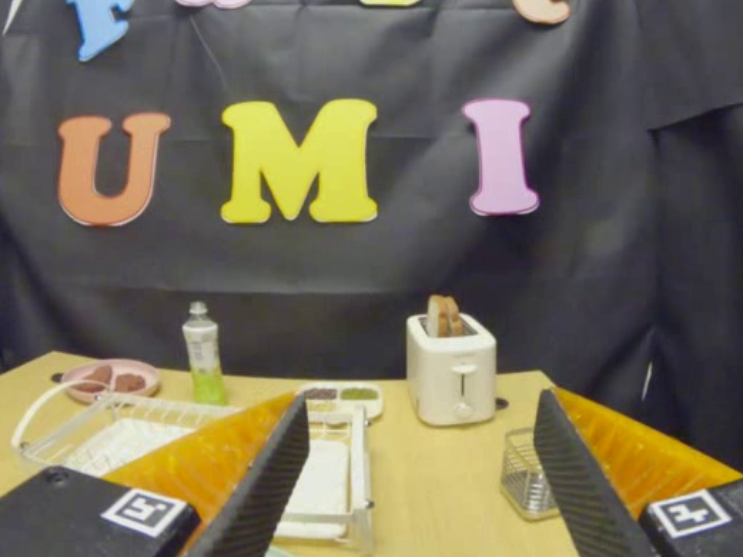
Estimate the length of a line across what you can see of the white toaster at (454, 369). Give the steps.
Physical size ≈ 13.3 cm
Edges: (408, 369), (494, 369)
Apparent size = 494 − 408 = 86 px
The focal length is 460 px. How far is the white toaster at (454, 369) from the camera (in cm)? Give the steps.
Distance from the camera = focal length × physical size ÷ apparent size = 460 × 13.3 ÷ 86 = 71.1 cm
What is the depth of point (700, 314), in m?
0.890
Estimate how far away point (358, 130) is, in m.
1.018
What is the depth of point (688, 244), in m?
0.962
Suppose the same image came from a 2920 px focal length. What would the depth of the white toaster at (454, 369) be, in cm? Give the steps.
Distance from the camera = focal length × physical size ÷ apparent size = 2920 × 13.3 ÷ 86 = 451.6 cm
